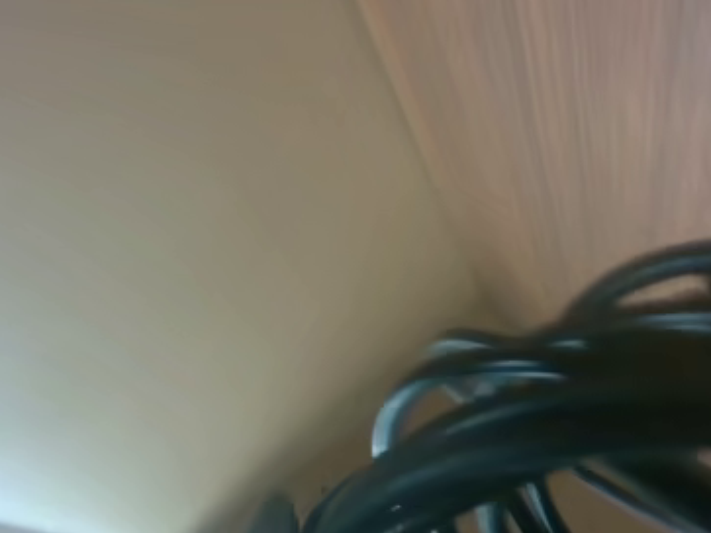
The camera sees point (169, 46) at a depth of 0.510 meters.
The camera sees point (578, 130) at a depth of 0.376 meters.
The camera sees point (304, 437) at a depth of 1.093 meters.
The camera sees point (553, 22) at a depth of 0.318 meters.
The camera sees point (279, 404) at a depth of 0.980 meters.
